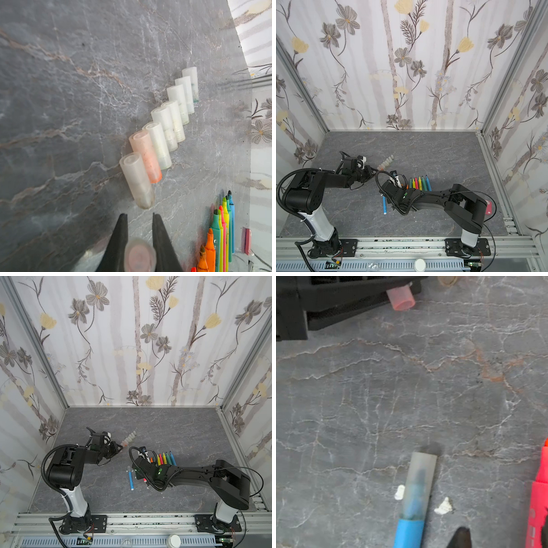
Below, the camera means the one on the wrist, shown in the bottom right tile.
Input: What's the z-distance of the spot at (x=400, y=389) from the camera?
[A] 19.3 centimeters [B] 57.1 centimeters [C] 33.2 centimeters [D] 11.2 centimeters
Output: A
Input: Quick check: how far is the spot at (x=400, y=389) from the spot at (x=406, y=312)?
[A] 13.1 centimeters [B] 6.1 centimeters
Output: B
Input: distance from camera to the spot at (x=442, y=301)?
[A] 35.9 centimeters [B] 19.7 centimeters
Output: B
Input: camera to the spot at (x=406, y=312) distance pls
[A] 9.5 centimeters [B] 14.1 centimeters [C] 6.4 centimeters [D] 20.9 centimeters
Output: D
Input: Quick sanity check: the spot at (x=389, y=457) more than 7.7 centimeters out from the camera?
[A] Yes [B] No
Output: A
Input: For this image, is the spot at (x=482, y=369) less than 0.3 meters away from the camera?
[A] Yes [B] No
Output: A
